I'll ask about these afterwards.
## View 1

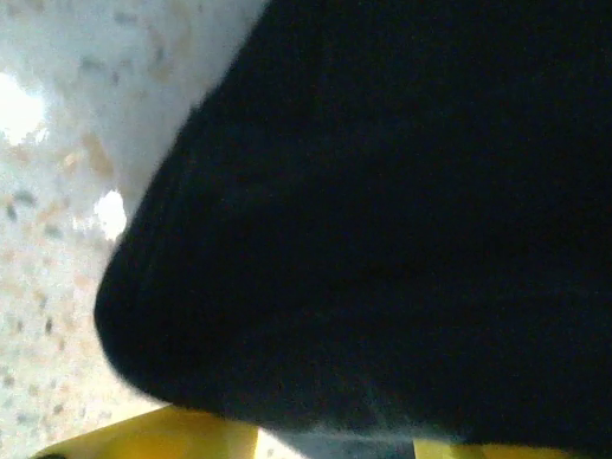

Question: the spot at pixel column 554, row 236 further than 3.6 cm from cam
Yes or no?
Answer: yes

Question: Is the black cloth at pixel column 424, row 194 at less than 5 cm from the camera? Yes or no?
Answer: no

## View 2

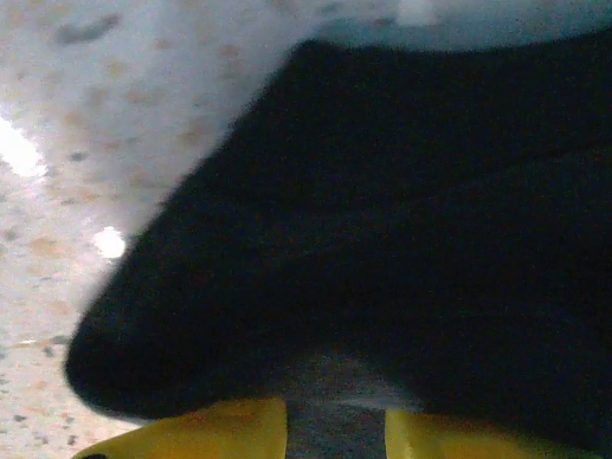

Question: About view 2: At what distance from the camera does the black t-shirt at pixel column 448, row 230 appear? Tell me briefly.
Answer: Maybe 6.8 cm.

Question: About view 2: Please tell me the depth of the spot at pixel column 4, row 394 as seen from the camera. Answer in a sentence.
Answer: That's 9.0 cm.

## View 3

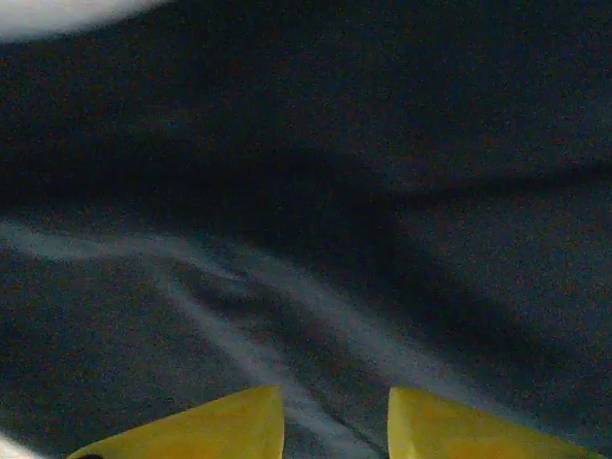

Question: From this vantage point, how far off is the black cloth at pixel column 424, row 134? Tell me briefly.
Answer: 11.3 cm.

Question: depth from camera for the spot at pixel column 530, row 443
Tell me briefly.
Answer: Around 6.4 cm.

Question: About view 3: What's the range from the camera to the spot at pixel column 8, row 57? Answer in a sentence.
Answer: I'd say 9.8 cm.

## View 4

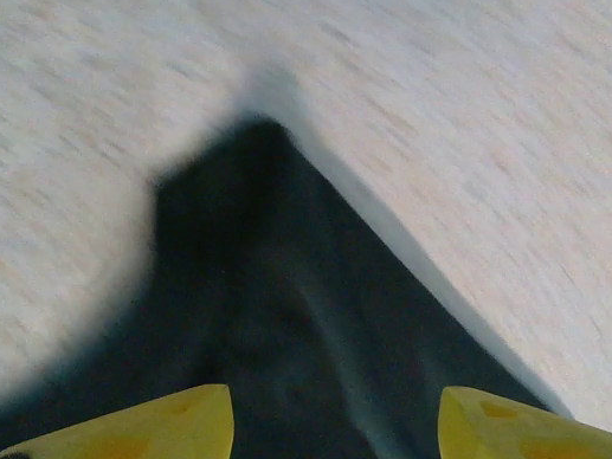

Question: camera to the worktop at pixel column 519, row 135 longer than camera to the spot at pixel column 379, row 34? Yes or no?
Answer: yes

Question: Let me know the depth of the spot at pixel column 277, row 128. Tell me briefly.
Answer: Looks like 17.2 cm.

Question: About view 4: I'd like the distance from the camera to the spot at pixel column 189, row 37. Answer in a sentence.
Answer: It's 15.4 cm away.

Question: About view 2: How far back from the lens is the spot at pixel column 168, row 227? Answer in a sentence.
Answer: The camera is 7.4 cm from the spot at pixel column 168, row 227.

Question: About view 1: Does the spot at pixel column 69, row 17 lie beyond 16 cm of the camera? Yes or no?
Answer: no

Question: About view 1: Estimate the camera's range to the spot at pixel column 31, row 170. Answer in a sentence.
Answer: The depth is 7.6 cm.

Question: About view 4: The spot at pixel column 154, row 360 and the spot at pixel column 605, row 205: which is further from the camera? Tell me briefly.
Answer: Farther: the spot at pixel column 605, row 205

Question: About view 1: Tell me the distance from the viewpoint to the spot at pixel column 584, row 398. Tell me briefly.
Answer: Estimated at 7.0 cm.

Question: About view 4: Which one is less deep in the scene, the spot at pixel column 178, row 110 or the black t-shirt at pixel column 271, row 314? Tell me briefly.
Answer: Should be the spot at pixel column 178, row 110.

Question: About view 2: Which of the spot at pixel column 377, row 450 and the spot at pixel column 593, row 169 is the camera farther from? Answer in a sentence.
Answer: That would be the spot at pixel column 377, row 450.

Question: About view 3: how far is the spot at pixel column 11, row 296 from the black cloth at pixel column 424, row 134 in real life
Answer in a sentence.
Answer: I get 11.1 cm.

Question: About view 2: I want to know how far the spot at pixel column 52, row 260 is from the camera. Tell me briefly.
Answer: 7.7 cm.

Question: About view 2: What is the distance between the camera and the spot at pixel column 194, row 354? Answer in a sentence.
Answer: The camera is 7.8 cm from the spot at pixel column 194, row 354.

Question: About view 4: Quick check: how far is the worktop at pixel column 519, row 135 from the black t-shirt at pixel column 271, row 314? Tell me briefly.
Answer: Estimated: 14.4 cm.

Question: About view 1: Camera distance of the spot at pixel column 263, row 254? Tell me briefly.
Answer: 7.7 cm.

